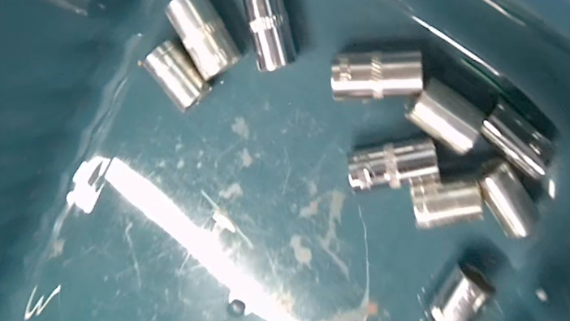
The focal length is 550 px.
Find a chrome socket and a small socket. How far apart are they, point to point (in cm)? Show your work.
Chrome socket: pixel (364, 75), depth: about 15.5 cm
Small socket: pixel (191, 14), depth: about 15.7 cm
Gap across the image: about 5.2 cm
Depth gap = 15.7 - 15.5 = 0.2 cm
Distance = sqrt(gap across the image^2 + depth gap^2) = sqrt(5.2^2 + 0.2^2) = 5.2 cm
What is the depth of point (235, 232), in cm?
17.3
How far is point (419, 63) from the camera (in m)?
0.153
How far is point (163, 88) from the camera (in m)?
0.162
